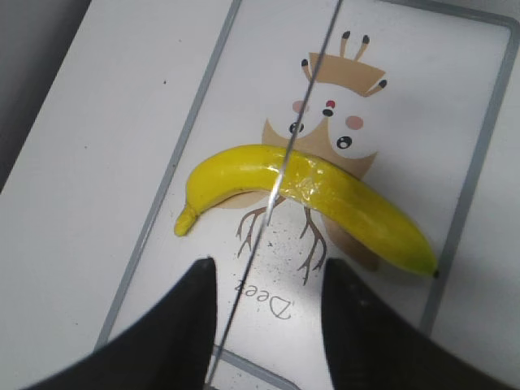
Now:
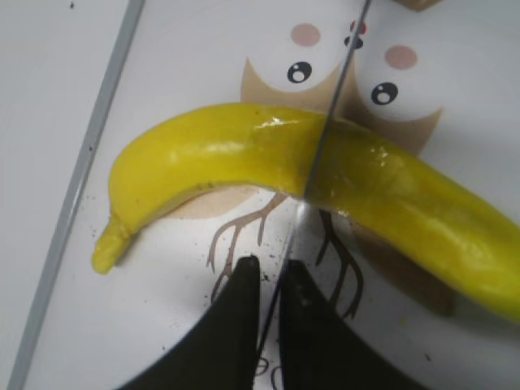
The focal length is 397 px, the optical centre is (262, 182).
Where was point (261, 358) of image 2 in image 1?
on the gripper
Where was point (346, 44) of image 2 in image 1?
[323, 113]
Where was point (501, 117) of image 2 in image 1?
[410, 159]
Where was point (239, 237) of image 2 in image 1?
[256, 220]
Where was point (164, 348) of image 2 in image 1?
hidden
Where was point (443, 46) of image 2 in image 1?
[378, 117]
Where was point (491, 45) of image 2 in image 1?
[406, 118]
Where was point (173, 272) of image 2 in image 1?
[217, 240]
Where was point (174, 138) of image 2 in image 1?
[224, 162]
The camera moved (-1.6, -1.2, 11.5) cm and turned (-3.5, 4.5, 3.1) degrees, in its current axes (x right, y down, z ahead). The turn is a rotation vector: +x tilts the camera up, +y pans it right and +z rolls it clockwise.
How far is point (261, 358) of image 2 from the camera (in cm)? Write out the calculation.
Same point in image 1: it moves with the camera, so can't triangulate
Estimated depth: about 7.0 cm
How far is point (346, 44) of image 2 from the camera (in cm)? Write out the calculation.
Same point in image 1: (323, 113)
Lens distortion: small
Corrected for the turn = (323, 113) rotated by (3.5, -4.5, -3.1) degrees = (287, 86)
Parallax in x = 287 - 346 = -59 px
Pixels from centre = 287 - 262 = 25 px
Depth = (focal length * move right - pixels from centre * move ahead) / parallax = (397 * (-1.6) - 25 * 11.5) / (-59) = (-635.2 - 287.5) / (-59) = -922.7 / (-59) = 15.6 cm
